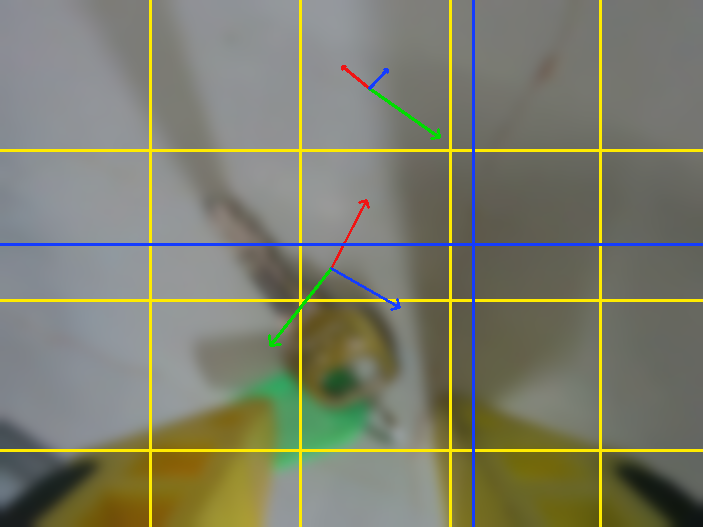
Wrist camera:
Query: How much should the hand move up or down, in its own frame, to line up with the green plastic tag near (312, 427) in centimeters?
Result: 1 cm down.
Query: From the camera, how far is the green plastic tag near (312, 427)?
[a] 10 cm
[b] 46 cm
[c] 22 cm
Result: [a] 10 cm
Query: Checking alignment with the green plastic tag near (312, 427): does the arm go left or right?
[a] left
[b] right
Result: [a] left
